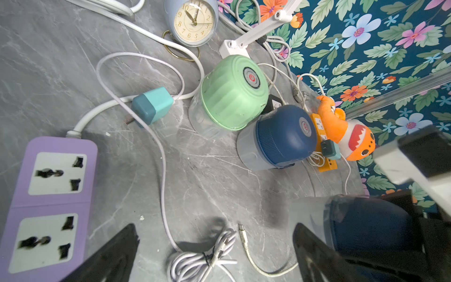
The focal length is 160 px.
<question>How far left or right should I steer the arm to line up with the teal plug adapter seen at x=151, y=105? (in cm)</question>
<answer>I'd say 8.1 centimetres left.</answer>
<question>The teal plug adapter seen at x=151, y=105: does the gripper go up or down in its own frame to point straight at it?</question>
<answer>Go up.</answer>
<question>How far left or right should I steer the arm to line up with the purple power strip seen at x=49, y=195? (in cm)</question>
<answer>I'd say 13.9 centimetres left.</answer>
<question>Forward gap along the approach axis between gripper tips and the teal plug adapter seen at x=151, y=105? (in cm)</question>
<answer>12.7 centimetres ahead.</answer>
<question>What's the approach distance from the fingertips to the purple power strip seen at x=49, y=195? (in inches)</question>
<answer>1.4 inches more.</answer>
